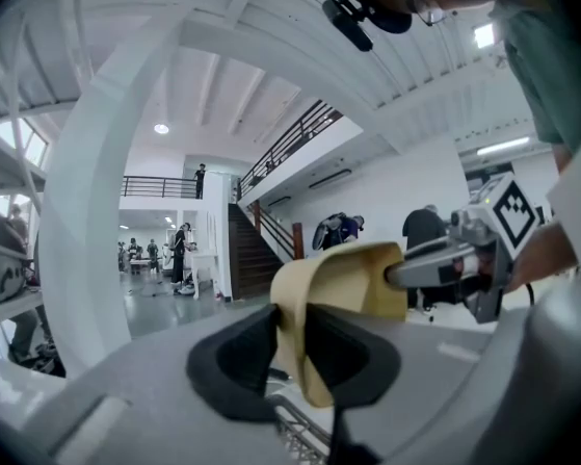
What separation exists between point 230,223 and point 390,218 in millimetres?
2964

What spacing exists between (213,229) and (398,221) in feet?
11.577

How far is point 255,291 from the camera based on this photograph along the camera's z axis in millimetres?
2487

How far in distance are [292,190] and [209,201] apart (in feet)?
7.639

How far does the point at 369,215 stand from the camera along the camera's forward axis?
3.189 m

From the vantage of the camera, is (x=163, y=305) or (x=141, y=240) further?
(x=141, y=240)

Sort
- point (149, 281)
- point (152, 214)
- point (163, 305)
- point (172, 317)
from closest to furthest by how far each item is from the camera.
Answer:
point (172, 317), point (163, 305), point (149, 281), point (152, 214)

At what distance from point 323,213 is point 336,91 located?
3083 mm

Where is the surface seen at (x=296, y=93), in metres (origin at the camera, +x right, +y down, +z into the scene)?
(0.239, -4.372, 3.959)

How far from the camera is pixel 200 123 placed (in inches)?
185.78

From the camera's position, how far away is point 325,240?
253.0cm

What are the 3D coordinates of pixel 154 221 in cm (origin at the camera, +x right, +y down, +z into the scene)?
(-531.4, -42.8, 494.6)

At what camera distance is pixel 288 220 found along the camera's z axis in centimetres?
524.3

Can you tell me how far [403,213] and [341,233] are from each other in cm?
140.0

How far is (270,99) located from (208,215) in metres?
4.302

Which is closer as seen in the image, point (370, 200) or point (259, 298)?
point (259, 298)

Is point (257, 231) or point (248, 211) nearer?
point (257, 231)

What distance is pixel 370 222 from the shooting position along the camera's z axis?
10.429 feet

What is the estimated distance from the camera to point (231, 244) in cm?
231.0

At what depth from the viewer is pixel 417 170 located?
232.0 centimetres

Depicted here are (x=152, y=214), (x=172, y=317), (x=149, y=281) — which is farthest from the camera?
(x=152, y=214)

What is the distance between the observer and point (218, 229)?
241.3 cm

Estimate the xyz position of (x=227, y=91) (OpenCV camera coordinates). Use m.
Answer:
(-1.944, -4.444, 3.685)
